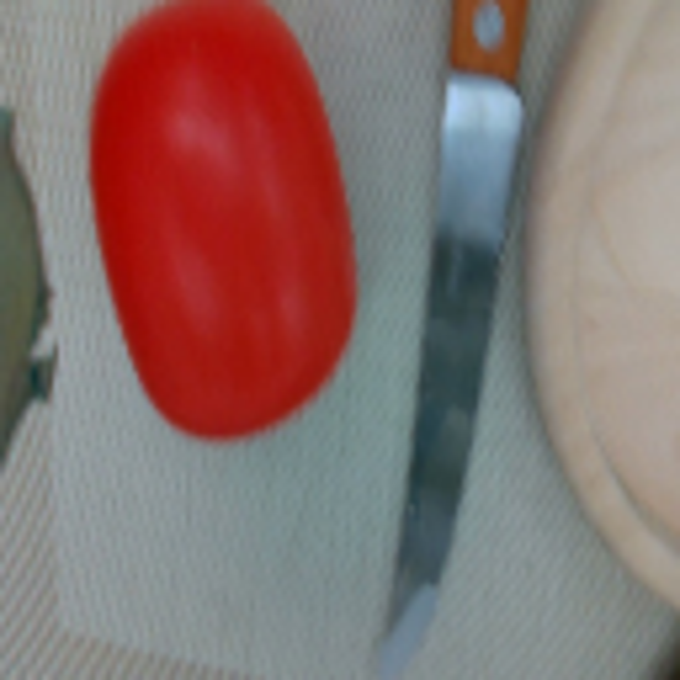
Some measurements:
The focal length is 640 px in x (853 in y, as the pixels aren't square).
What's the depth to the red tomato at (220, 215)? A rough figure will do.
about 128 mm
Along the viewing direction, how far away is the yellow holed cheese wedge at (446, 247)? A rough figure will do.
I can't find the yellow holed cheese wedge in this picture.
How do the spot at pixel (146, 39) and the spot at pixel (82, 151) compare, which is closer to the camera?
the spot at pixel (146, 39)
